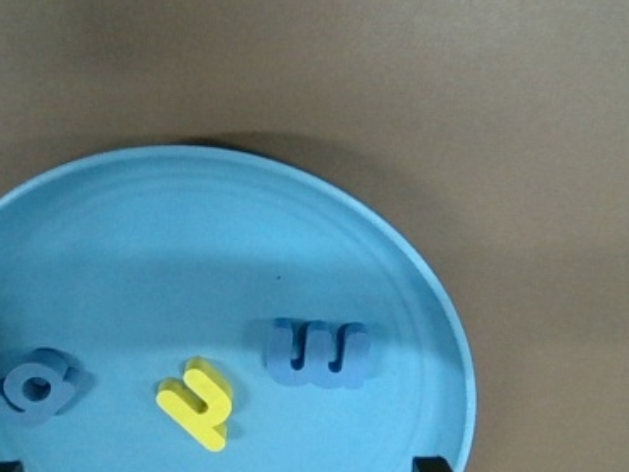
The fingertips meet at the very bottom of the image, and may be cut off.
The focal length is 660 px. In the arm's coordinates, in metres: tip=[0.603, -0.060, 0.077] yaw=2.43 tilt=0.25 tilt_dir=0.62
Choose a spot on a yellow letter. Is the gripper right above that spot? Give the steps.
Yellow letter: at (196, 405)
Where the gripper would land: (244, 317)
Error right in the image ≈ -0.019 m
Error up in the image ≈ -0.033 m
Image right, in the arm's axes = (cos(yaw), sin(yaw)) = (cos(2.43), sin(2.43)) = (-0.757, 0.653)
Image up, in the arm's axes = (-sin(yaw), cos(yaw)) = (-0.653, -0.757)
Move = error right × image right + error up × image up = -0.019 × (-0.757, 0.653) + (-0.033) × (-0.653, -0.757) = (0.036, 0.013) m
New position = tip + move = (0.603, -0.060) + (0.036, 0.013) = (0.639, -0.047) m
Length of the move = √(0.036² + 0.013²) = 0.038 m
Lined up (within 0.02 m)? 0.038 ≥ 0.02, so no
